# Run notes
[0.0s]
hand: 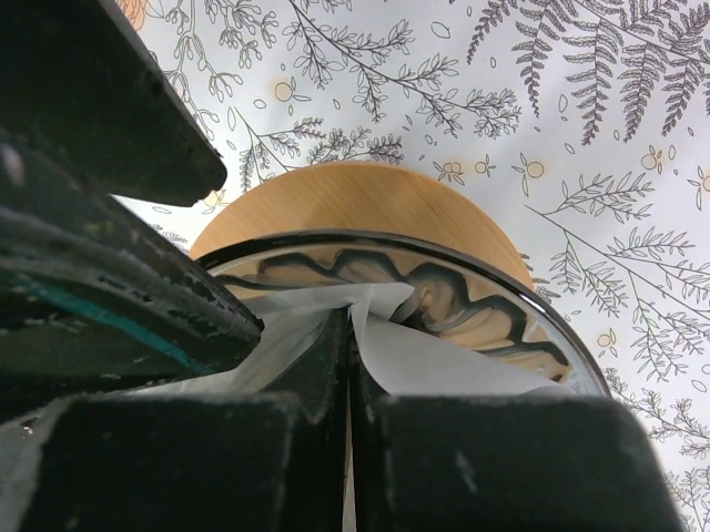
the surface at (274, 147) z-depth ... 22.9 cm.
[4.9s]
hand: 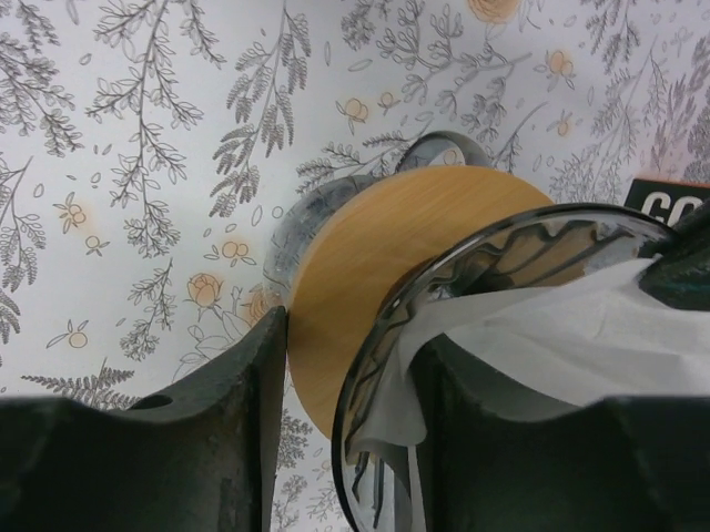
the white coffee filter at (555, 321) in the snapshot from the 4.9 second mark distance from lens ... 12.0 cm.
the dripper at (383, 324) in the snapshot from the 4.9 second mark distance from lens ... 11.9 cm.
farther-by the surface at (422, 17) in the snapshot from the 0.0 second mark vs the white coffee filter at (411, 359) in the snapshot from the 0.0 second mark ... 10.8 cm.
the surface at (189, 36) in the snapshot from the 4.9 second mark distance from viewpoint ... 19.5 cm.
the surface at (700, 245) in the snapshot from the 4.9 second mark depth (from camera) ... 9.7 cm.
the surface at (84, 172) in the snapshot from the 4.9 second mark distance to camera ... 19.6 cm.
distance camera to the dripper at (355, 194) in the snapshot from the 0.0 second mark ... 12.6 cm.
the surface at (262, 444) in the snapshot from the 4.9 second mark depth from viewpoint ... 10.3 cm.
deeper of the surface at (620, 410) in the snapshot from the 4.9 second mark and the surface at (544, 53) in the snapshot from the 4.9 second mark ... The surface at (544, 53) in the snapshot from the 4.9 second mark.
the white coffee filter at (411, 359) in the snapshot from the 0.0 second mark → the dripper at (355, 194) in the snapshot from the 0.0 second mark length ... 5.2 cm.
